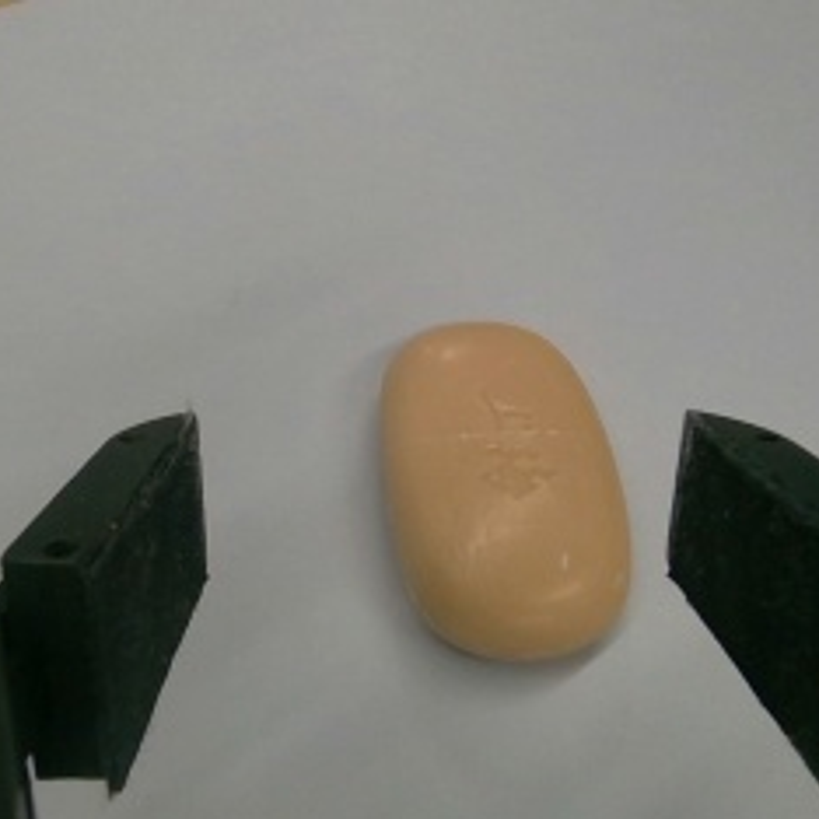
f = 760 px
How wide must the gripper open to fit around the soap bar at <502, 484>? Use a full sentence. The soap bar at <502, 484> has a width of 5.7 centimeters.
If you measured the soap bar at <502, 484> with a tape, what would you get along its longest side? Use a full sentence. In the real world, the longest dimension of the soap bar at <502, 484> is about 8.8 centimeters.
